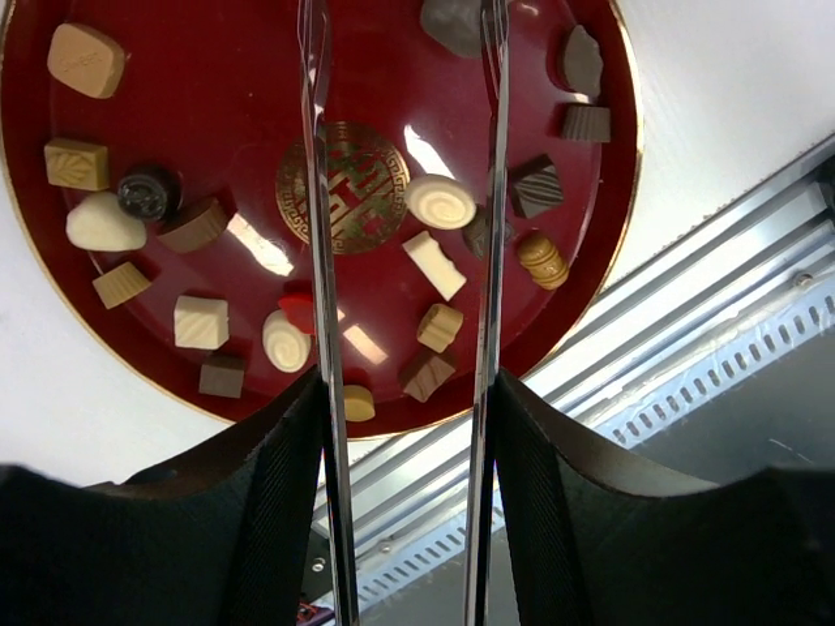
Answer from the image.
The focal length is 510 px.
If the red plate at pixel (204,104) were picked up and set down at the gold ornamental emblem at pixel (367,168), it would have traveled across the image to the right.
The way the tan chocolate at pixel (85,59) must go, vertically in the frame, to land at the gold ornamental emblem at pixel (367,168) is down.
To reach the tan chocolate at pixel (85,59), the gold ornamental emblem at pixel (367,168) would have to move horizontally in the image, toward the left.
